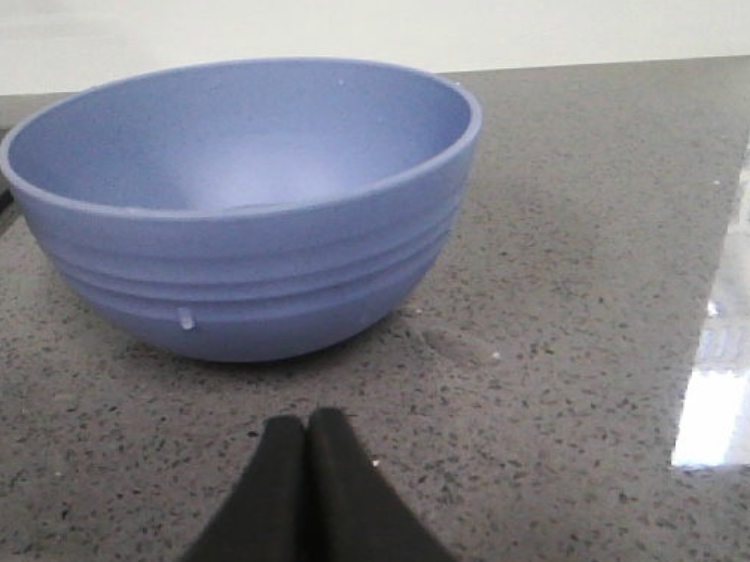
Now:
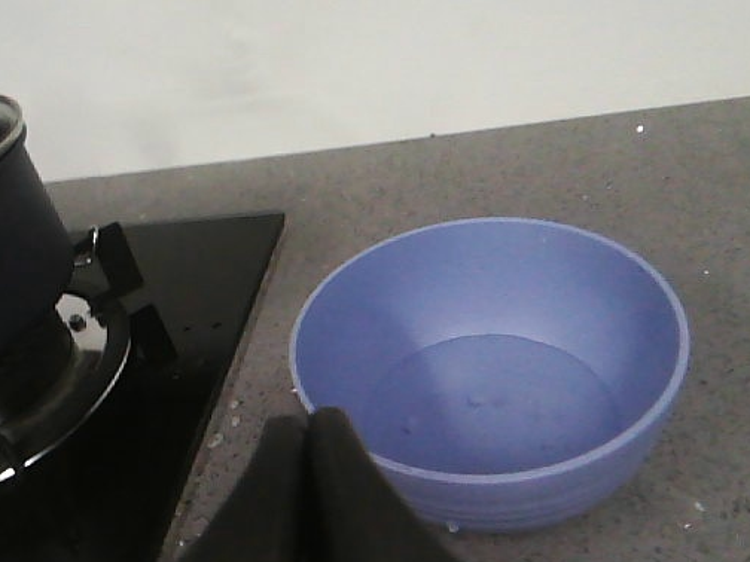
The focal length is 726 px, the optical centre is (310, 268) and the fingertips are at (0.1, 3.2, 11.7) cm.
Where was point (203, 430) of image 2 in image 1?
out of view
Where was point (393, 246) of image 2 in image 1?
[169, 78]
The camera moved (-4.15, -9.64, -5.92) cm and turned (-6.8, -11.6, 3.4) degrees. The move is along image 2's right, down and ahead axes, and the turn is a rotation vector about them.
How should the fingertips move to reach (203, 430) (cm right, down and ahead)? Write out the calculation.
Same point in image 1: out of view, so can't triangulate
Estimated depth ~ 36.8 cm
Right of the camera = (x - centre x) * depth / focal length = (203 - 310) * 36.8 / 726 = -5.4 cm
Down from the camera = (y - centre y) * depth / focal length = (430 - 268) * 36.8 / 726 = 8.2 cm
From the fingertips = (right, down, depth) - fingertips = (-5.4, 8.2, 36.8) - (0.1, 3.2, 11.7) = (-5.5, 5.0, 25.1) cm
Between the fingers? no
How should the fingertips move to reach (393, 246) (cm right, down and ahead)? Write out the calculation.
Same point in image 1: (169, 78)
Lens distortion: small
Corrected for the turn = (169, 78) rotated by (6.8, 11.6, -3.4) degrees = (302, -8)
Parallax in y = -8 - 246 = -254 px
Pixels from centre = -8 - 268 = -276 px
Depth = (focal length * move down - pixels from centre * move ahead) / parallax = (726 * (-9.64) - (-276) * (-5.92)) / (-254) = (-6998.64 - 1633.92) / (-254) = -8632.56 / (-254) = 34.0 cm
Right of the camera = (x - centre x) * depth / focal length = (393 - 310) * 34.0 / 726 = 3.9 cm
Down from the camera = (y - centre y) * depth / focal length = (246 - 268) * 34.0 / 726 = -1.0 cm
From the fingertips = (right, down, depth) - fingertips = (3.9, -1.0, 34.0) - (0.1, 3.2, 11.7) = (3.8, -4.2, 22.3) cm
Between the fingers? no
